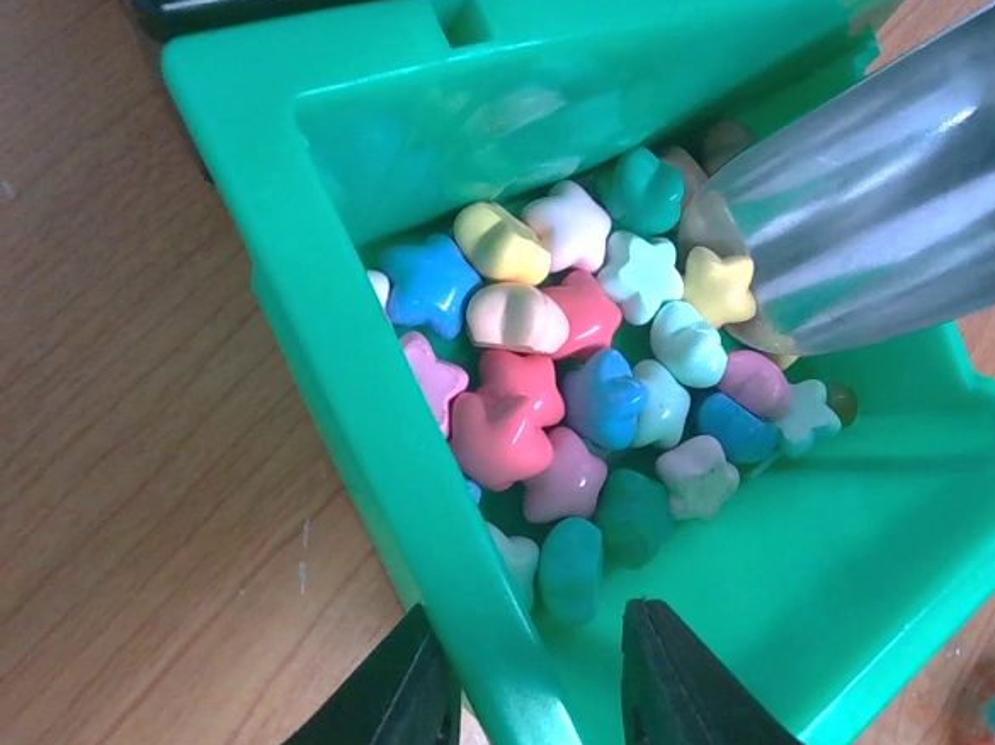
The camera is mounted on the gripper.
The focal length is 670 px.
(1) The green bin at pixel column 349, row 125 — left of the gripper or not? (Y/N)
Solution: Y
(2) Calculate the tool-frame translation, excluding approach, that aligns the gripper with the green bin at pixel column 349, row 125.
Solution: You'd move 2.6cm left and 6.8cm up.
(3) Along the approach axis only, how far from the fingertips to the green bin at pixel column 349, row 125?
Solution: Around 2.2cm forward.
